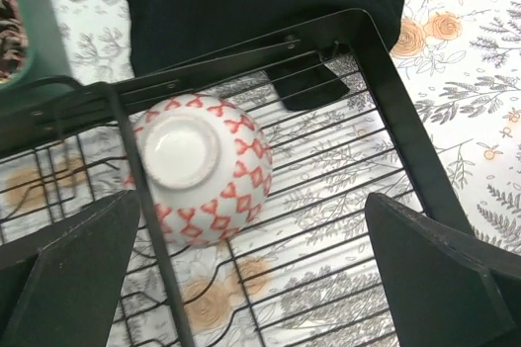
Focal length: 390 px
The left-right offset of the bowl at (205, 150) with respect to the end effector is 31 millimeters left.
In the pointing direction, the distance still to close between the jaws and the bowl is 79 millimeters.
